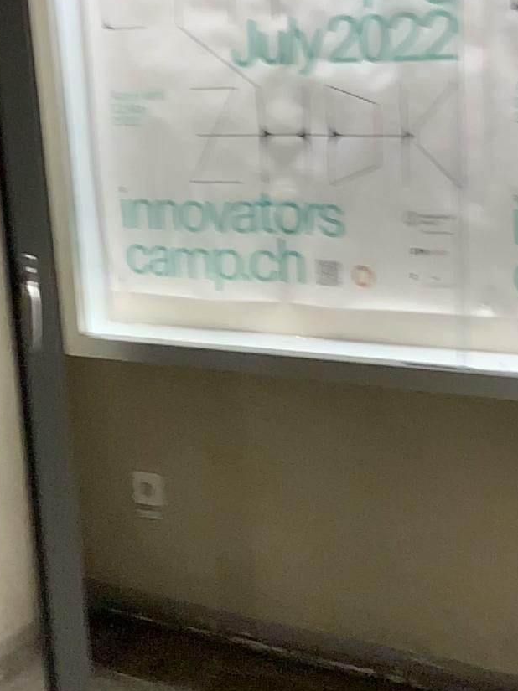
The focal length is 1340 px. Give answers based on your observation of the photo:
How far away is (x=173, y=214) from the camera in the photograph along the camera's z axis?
298 centimetres

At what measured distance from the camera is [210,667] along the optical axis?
3.15m

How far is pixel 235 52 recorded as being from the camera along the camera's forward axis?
2806mm

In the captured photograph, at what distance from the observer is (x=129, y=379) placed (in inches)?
126

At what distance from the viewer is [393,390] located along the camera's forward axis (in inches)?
113

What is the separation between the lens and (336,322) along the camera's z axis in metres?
2.86

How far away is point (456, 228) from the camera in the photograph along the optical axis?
2.68 m

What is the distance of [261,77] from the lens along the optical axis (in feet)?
9.16
